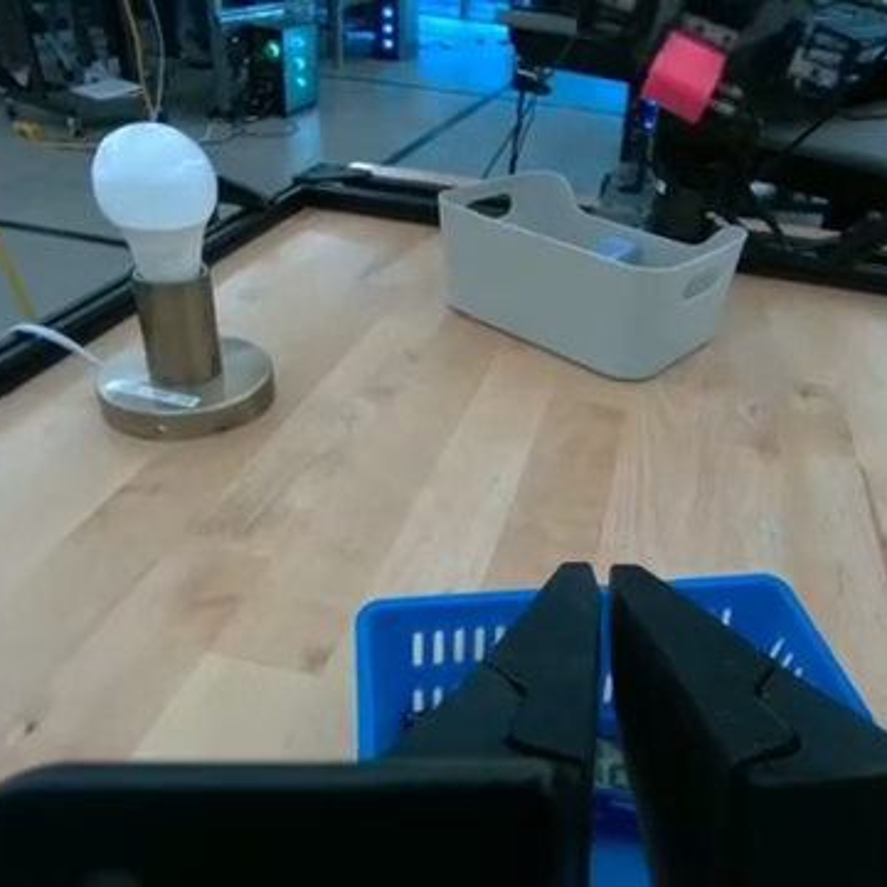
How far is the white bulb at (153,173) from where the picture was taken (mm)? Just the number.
389
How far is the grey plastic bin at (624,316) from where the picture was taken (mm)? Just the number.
510
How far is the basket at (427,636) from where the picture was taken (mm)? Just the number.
265
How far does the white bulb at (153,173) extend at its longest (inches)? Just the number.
3.1
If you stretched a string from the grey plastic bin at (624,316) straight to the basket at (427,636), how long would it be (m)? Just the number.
0.302
